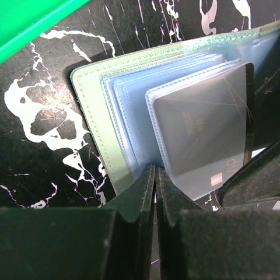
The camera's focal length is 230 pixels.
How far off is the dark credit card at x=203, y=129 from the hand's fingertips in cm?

About 4.1 cm.

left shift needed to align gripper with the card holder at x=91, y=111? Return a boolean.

True

